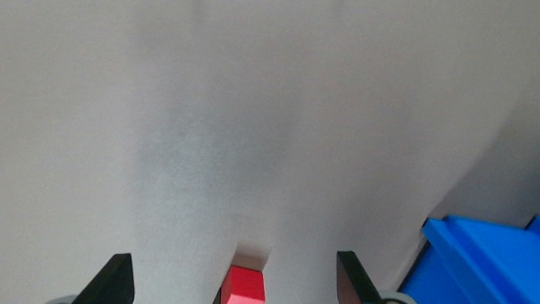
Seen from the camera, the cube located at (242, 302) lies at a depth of 12.7in.
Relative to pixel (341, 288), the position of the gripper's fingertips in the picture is higher.
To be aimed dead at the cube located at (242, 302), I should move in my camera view down.
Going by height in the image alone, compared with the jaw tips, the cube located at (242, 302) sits lower.
